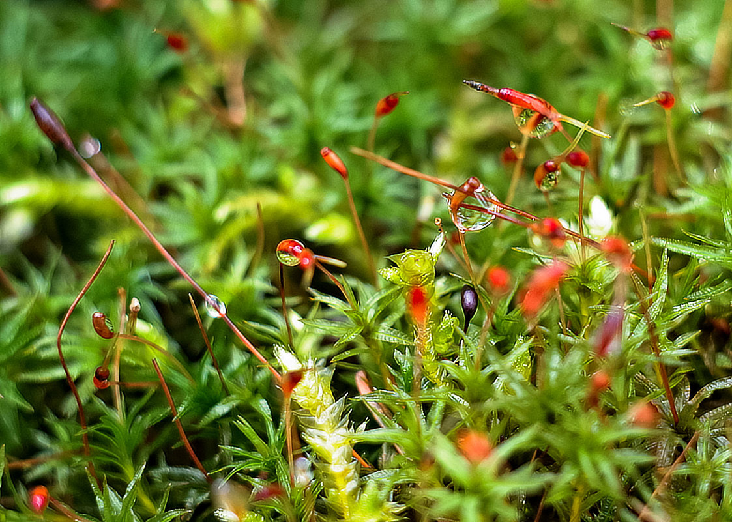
(1) distance from camera to the water droplet seen at (473, 215) (centimeters)? Round it.
Solution: Estimated at 4 centimeters.
(2) Quick one: depth of the elongated red capsule seen at (51, 125) (centimeters)? Round it.
Solution: Looks like 4 centimeters.
